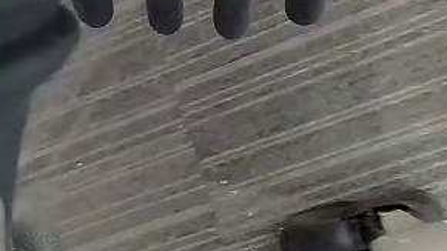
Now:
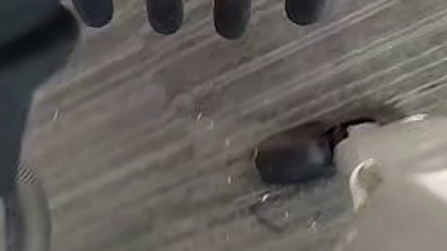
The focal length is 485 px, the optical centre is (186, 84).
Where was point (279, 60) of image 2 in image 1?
[313, 134]
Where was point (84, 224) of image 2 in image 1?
out of view
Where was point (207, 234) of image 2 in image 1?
out of view
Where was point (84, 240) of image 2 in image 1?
out of view
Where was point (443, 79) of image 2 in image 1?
out of view
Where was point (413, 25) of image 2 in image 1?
out of view
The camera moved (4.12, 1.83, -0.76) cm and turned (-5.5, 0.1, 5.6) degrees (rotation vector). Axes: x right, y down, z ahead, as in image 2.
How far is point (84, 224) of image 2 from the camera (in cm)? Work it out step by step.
In image 1: out of view, so can't triangulate
Depth ≈ 73.6 cm
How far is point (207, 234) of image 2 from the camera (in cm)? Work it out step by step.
In image 1: out of view, so can't triangulate
Depth ≈ 68.7 cm
